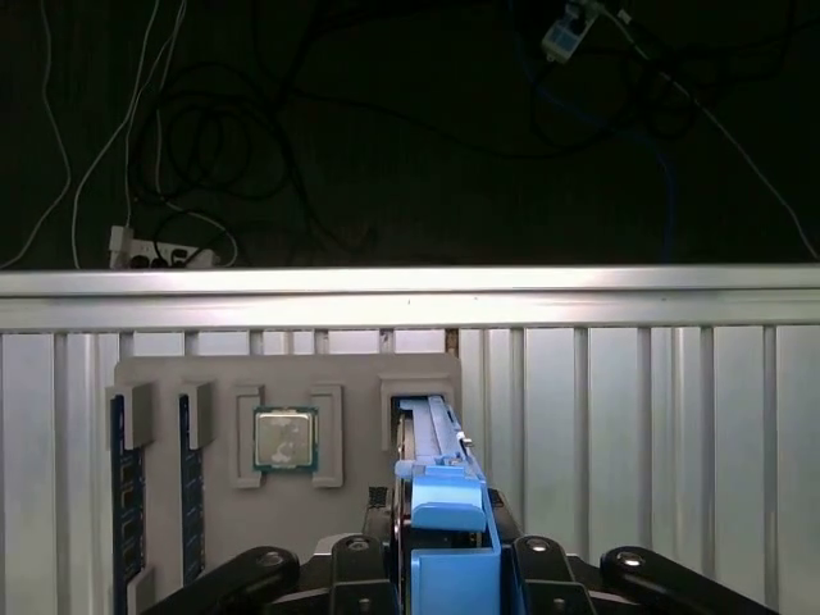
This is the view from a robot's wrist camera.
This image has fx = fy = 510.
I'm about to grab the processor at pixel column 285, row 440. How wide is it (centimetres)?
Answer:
4 centimetres
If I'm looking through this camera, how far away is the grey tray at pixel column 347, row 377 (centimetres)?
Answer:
30 centimetres
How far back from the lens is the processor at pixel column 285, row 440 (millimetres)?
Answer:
290 millimetres
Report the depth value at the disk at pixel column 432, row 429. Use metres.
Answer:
0.20 metres
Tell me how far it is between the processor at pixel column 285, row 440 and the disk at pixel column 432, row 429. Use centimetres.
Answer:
12 centimetres
